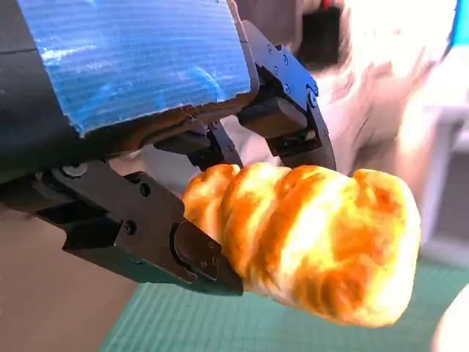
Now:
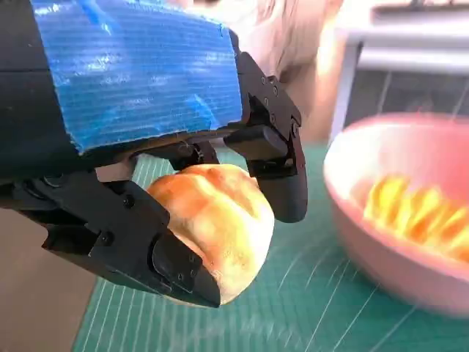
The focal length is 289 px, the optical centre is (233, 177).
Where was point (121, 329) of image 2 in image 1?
out of view
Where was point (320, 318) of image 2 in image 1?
out of view
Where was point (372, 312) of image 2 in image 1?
out of view
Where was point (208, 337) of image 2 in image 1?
out of view
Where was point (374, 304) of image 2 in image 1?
out of view
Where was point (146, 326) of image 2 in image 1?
out of view
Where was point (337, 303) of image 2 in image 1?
out of view
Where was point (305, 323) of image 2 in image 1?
out of view
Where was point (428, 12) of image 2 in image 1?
out of view
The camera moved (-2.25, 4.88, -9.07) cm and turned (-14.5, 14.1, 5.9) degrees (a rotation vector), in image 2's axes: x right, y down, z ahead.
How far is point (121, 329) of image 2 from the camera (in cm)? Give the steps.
Same point in image 1: out of view, so can't triangulate
Estimated depth ≈ 23.1 cm
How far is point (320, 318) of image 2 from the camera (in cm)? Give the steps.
Same point in image 1: out of view, so can't triangulate
Estimated depth ≈ 23.1 cm
